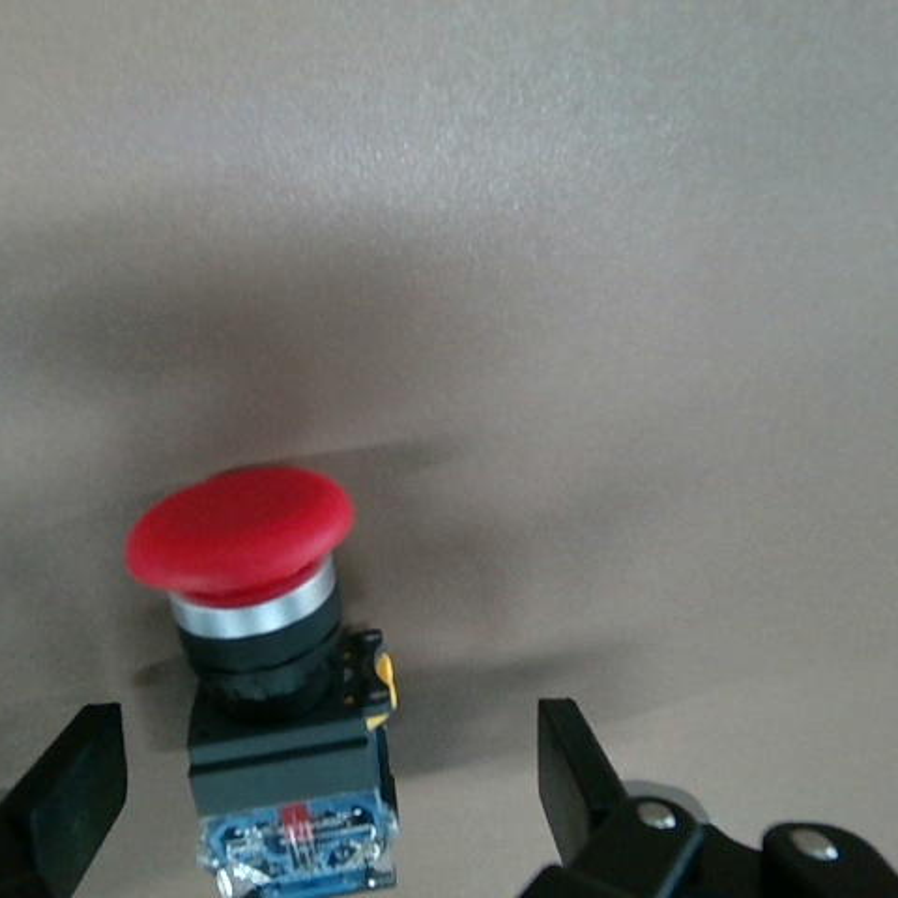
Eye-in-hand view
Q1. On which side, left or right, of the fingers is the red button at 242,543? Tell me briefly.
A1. Confirmed: left.

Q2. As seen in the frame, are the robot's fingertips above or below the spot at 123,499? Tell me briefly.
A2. The robot's fingertips appear below the spot at 123,499 in the frame.

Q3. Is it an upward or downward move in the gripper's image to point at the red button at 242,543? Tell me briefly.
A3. Up, as the camera sees it.

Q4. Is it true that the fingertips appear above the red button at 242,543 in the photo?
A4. No.

